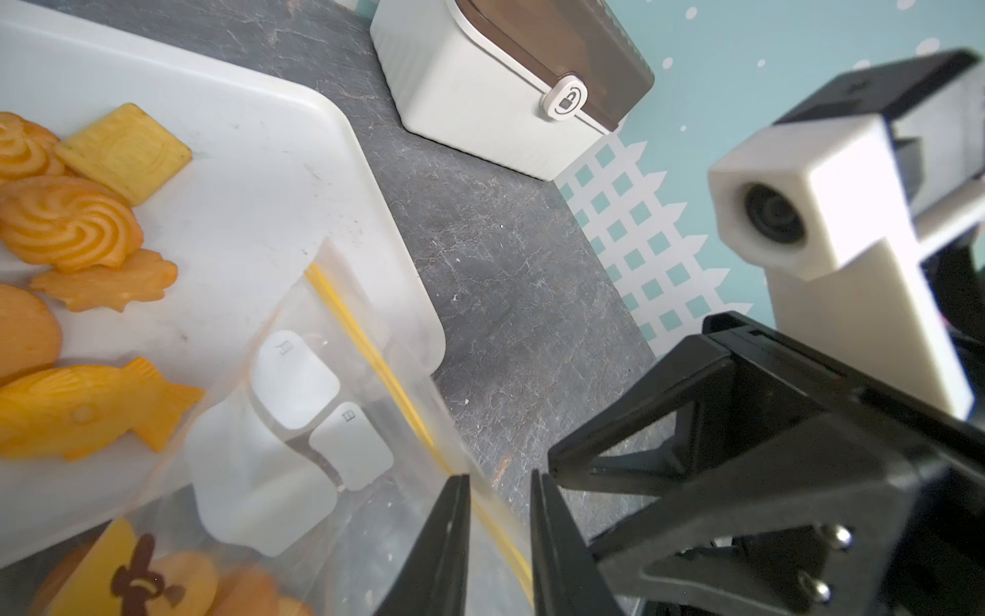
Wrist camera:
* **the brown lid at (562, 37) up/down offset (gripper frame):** Up by 16 centimeters.
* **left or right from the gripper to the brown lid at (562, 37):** Right.
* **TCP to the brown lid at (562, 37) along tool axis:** 38 centimeters.
